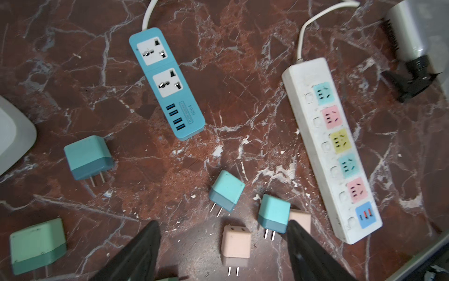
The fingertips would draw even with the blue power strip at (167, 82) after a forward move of 19 cm.
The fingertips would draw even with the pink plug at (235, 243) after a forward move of 8 cm.
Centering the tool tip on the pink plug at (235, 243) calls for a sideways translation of 2 cm right.
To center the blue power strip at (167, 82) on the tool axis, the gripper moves 8 cm left and 5 cm up.
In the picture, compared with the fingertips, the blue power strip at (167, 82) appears higher.
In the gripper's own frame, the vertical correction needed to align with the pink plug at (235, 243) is 14 cm down.
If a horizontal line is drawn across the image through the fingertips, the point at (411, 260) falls below it.
